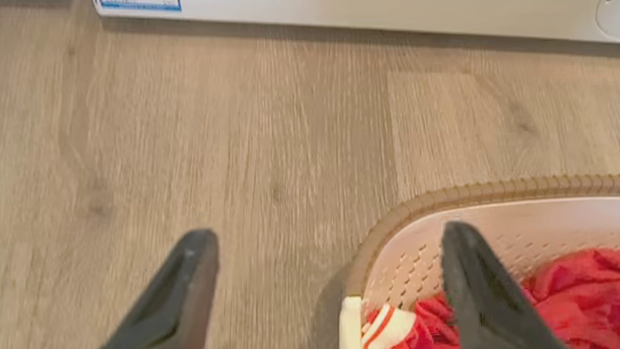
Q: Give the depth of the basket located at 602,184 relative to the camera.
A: 12.2in.
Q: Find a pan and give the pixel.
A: Not in the image.
